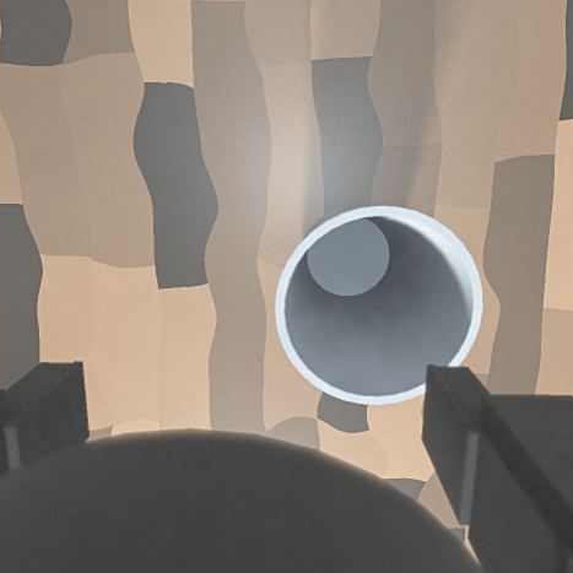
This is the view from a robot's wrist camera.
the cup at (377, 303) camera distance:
23.3 centimeters
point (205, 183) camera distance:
24.1 centimeters
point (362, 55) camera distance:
22.4 centimeters
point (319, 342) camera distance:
19.1 centimeters
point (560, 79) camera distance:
22.5 centimeters
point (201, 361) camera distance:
26.6 centimeters
